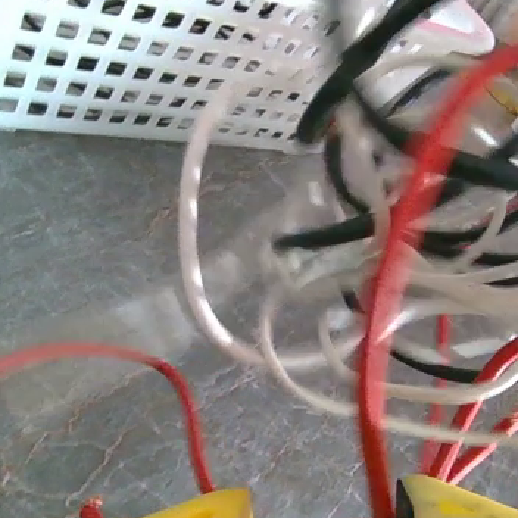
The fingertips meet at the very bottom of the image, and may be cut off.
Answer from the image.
<question>Looking down the gripper's axis, how far ahead of the tips is the white basket near (109, 38)? No need to be exact. Use a full sentence.</question>
<answer>The gripper's remaining advance to be level with the white basket near (109, 38) is 6 in.</answer>
<question>Where does the white basket near (109, 38) sit laterally compared with the fingertips? No need to be exact. Use a full sentence.</question>
<answer>The horizontal offset in the image from the tool tip to the white basket near (109, 38) is 3 in to the left.</answer>
<question>which way in the cam pic up or down so the jaws face the white basket near (109, 38)
Use a full sentence.</question>
<answer>To line up on the white basket near (109, 38), the camera view shows the gripper should go up.</answer>
